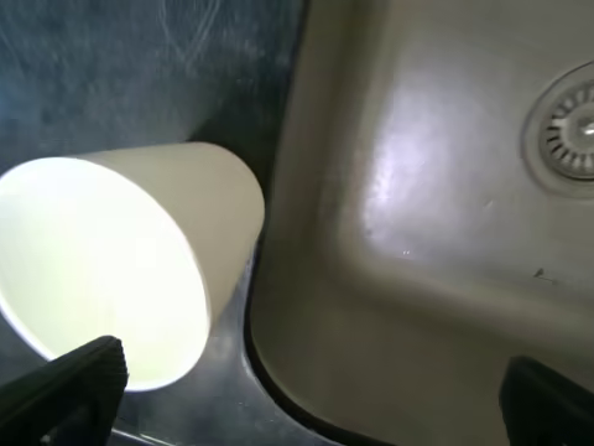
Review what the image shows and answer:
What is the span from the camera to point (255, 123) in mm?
178

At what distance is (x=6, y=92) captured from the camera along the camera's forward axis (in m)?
0.195

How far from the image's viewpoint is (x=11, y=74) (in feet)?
0.626

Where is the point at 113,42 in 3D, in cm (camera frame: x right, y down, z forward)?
(-7.8, -7.7, 17.6)

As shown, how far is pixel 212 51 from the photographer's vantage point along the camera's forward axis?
169mm

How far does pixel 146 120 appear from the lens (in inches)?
7.34

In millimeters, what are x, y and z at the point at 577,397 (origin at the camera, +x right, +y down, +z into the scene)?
(51, 32, 71)

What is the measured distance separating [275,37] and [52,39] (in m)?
0.100

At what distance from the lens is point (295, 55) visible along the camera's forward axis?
0.543 feet

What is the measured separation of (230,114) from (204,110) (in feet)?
0.039

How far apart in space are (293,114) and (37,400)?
141 mm

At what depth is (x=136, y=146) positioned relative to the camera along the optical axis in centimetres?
19.2

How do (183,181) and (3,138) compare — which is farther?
(3,138)

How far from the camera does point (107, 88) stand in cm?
18.4

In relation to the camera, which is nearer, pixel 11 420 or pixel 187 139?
pixel 11 420
